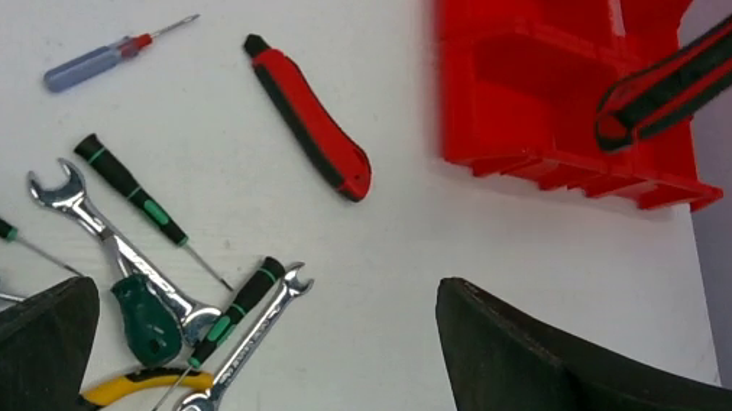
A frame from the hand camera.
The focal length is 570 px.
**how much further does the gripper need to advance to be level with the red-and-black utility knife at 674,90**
188mm

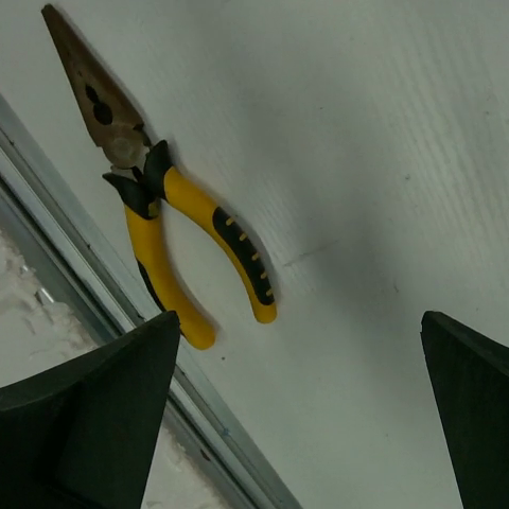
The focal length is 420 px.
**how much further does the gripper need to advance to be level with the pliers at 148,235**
54mm

